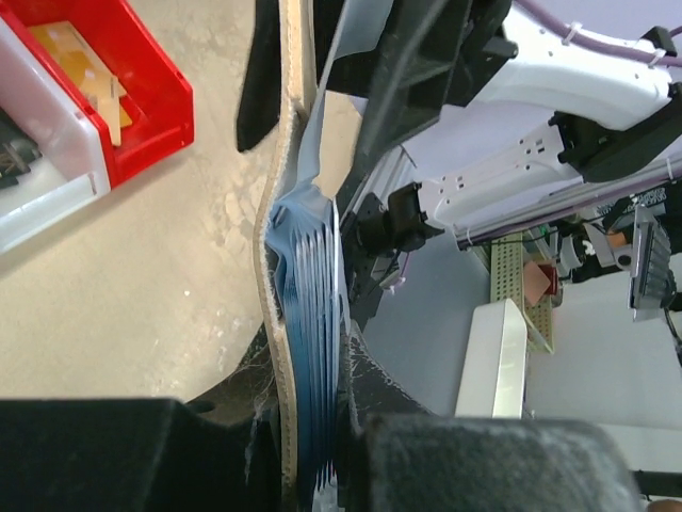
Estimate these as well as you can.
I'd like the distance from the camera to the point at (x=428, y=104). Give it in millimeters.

186 mm

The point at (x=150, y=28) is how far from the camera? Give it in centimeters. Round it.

51 cm

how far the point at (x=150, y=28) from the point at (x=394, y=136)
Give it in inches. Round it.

19 in

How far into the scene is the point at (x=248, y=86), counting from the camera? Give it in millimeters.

138 mm

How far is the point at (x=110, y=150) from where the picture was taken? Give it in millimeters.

366 mm

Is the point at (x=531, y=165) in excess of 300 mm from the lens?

yes

